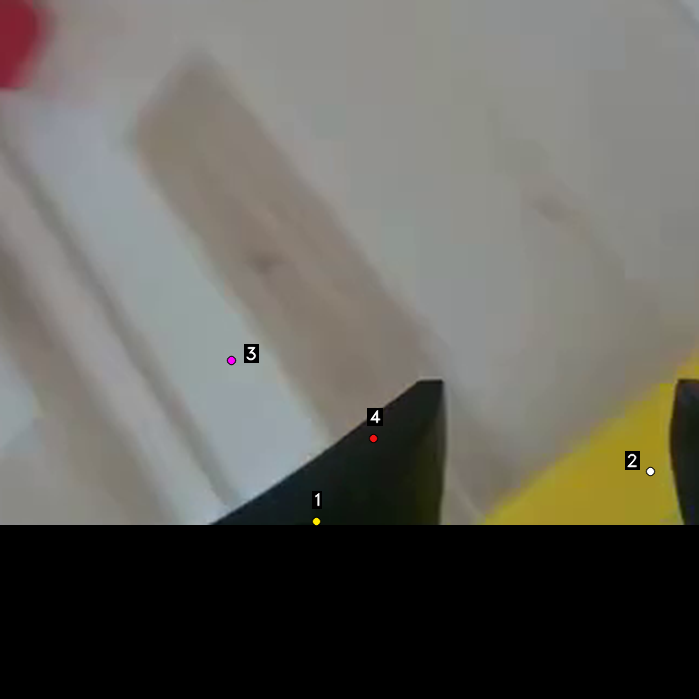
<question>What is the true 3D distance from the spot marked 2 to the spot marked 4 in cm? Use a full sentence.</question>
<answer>distance from the spot marked 2 to the spot marked 4 is roughly 7.6 cm</answer>
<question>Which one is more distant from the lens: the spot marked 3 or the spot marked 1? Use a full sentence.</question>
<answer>Of the two, the spot marked 3 and the spot marked 1, the farther is the spot marked 3.</answer>
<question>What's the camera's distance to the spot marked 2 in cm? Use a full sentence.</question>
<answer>The depth of the spot marked 2 is 13.1 cm.</answer>
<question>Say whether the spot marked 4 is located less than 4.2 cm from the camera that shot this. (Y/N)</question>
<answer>N.</answer>
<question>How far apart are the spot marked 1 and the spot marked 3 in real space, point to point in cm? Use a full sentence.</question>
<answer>The straight-line distance between the spot marked 1 and the spot marked 3 is 14.7 cm.</answer>
